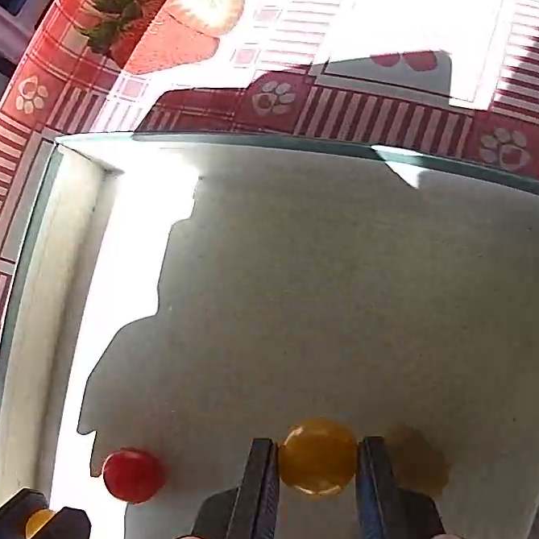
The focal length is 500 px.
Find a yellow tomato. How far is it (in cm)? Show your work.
Position in the image: (319, 450)
Edge pixels: (317, 418), (317, 495)
Size in the image = 495 - 418 = 77 px
Physical size ~ 2.0 cm
Distance from the camera = focal length * physical size / size in the image = 500 * 2.0 / 77 = 13.0 cm
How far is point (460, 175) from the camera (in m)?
0.134
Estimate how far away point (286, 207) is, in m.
0.182
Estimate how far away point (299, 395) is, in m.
0.173
